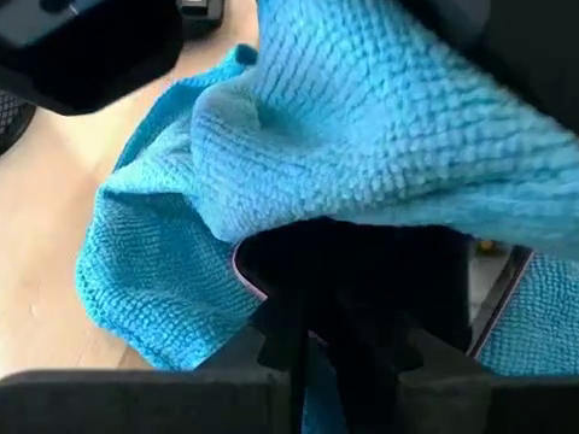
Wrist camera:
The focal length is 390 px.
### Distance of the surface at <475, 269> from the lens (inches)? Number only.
5.3

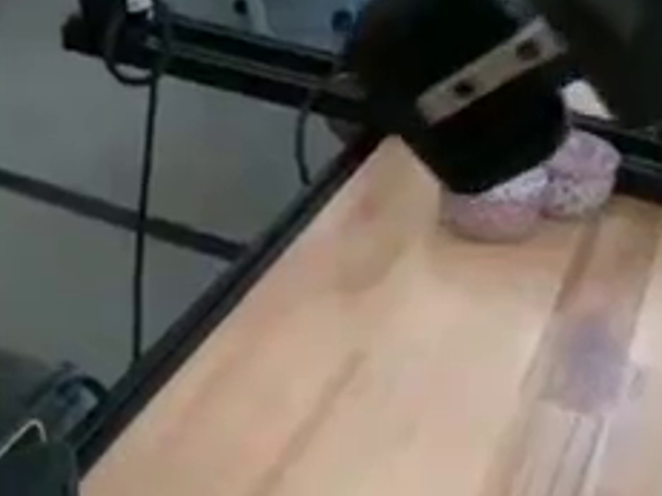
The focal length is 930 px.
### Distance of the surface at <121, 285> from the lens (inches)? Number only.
73.2

